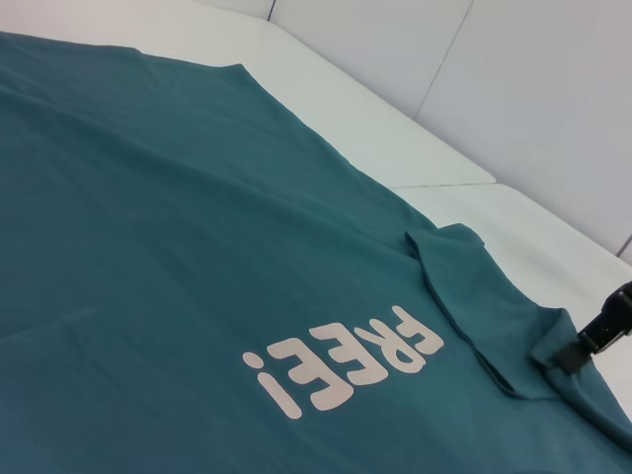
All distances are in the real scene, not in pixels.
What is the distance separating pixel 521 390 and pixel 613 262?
442mm

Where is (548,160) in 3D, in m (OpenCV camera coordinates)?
(0.345, -0.116, 0.877)

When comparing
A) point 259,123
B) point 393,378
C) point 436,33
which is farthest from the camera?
point 436,33

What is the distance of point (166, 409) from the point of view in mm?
287

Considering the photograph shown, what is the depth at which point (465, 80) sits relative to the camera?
0.942m

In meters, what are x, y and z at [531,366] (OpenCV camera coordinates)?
(0.167, 0.095, 0.455)

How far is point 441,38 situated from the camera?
95.6cm

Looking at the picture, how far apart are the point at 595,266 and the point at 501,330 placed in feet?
1.065

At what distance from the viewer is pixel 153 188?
459 mm

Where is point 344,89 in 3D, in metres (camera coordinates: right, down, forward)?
(0.056, -0.244, 0.973)

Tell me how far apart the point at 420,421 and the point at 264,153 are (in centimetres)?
33.1

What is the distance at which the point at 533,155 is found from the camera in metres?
0.890

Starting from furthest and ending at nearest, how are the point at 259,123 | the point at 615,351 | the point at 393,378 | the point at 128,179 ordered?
the point at 259,123, the point at 615,351, the point at 128,179, the point at 393,378

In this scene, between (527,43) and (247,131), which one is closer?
(247,131)

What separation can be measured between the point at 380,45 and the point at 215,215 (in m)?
0.678

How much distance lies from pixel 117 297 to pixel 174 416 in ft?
0.282

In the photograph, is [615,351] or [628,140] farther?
[628,140]

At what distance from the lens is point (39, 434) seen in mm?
249

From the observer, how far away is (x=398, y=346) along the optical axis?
0.413 meters

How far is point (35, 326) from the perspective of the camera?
0.975ft

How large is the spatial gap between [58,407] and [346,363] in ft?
0.562

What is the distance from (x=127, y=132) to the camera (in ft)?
1.697
